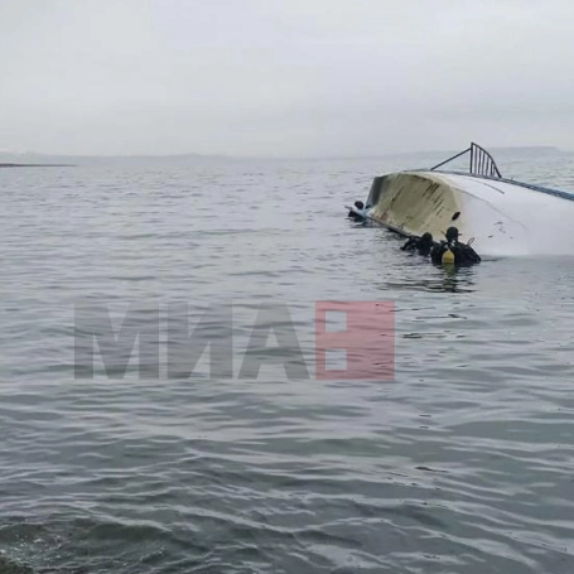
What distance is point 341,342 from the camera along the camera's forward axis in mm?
12538

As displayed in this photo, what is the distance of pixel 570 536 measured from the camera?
244 inches

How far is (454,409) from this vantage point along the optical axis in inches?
363

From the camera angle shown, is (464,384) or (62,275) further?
(62,275)

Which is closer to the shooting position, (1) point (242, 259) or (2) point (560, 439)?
(2) point (560, 439)

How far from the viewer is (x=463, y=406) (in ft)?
30.5

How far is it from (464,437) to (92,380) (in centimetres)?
436

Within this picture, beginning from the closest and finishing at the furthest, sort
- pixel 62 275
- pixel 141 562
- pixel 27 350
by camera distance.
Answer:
pixel 141 562, pixel 27 350, pixel 62 275

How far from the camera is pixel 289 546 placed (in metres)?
6.03

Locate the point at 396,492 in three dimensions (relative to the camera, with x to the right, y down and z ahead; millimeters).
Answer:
(799, 1498, 6987)

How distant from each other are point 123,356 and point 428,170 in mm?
19108

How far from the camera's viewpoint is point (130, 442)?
828 centimetres

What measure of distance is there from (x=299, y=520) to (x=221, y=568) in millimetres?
929

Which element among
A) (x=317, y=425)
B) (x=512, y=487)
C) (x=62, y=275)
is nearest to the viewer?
(x=512, y=487)

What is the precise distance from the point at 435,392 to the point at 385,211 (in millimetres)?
21441

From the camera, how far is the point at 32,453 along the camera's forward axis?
796cm

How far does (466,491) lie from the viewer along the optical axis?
700 cm

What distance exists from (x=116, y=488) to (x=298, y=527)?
154 centimetres

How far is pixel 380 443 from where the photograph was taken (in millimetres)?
8199

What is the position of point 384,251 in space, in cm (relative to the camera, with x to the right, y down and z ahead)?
(237, -85, 2379)

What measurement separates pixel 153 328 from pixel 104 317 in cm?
134

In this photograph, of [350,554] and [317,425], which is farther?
[317,425]

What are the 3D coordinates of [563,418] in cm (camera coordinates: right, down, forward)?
(251, 120, 884)
